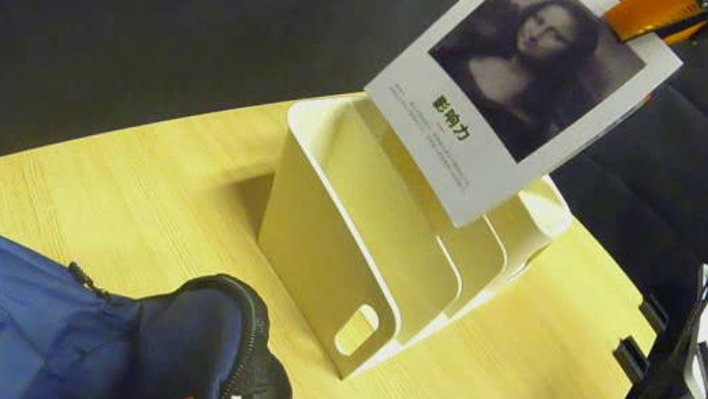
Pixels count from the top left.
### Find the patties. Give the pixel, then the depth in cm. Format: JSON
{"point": null, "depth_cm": null}

### Distance from camera to pixel [198, 41]: does it exceed 20cm? Format: JSON
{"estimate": true}

### Quick one: pixel [349, 297] nearer the lens than the wooden table located at [92, 194]? Format: JSON
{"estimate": true}

